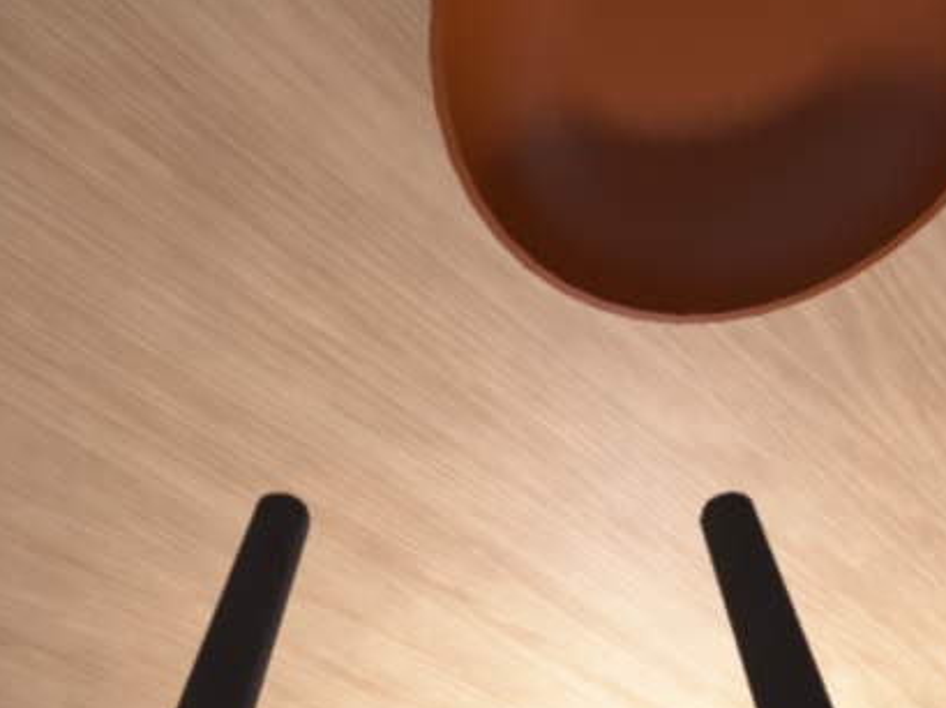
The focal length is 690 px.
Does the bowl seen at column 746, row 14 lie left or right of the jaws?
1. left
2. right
2. right
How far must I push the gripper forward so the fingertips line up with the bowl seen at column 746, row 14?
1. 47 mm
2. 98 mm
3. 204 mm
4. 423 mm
2. 98 mm
